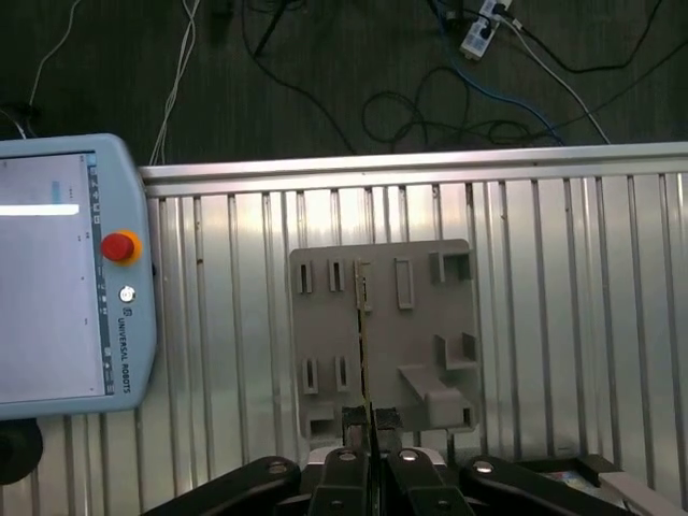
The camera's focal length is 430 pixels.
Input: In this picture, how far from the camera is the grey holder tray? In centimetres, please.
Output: About 48.8 centimeters
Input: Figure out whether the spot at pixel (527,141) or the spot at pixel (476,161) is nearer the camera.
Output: The spot at pixel (476,161)
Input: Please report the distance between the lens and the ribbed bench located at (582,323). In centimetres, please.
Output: About 50.4 centimeters
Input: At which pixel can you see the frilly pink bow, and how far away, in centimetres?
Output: Not visible
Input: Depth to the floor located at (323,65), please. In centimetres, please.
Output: About 135.3 centimeters
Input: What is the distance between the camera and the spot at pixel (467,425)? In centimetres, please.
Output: About 45.5 centimeters
